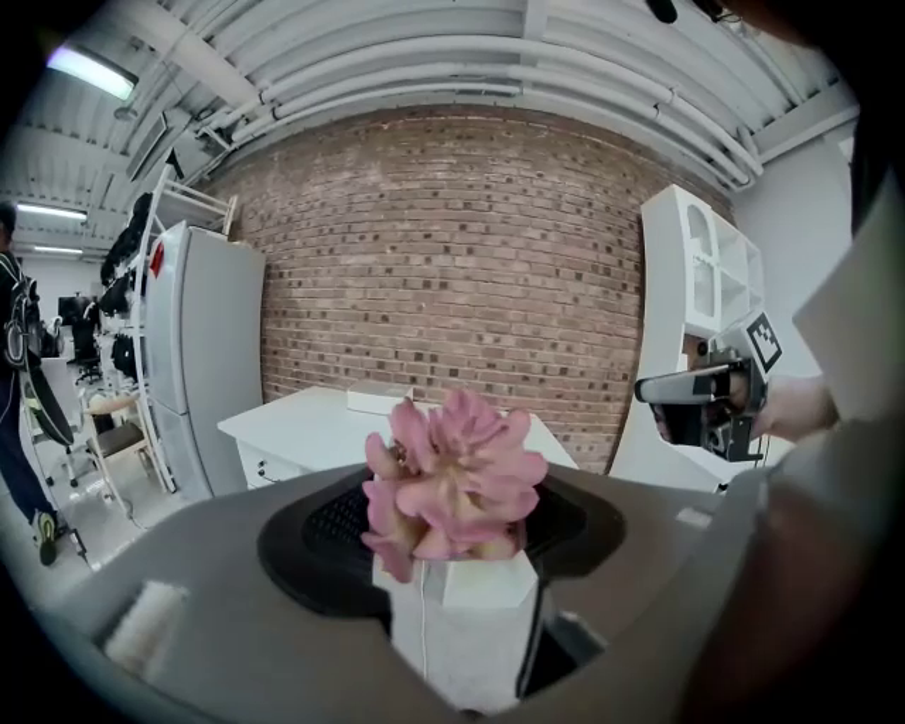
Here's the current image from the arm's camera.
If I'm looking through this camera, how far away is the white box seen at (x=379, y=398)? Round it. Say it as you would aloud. eighty-four centimetres
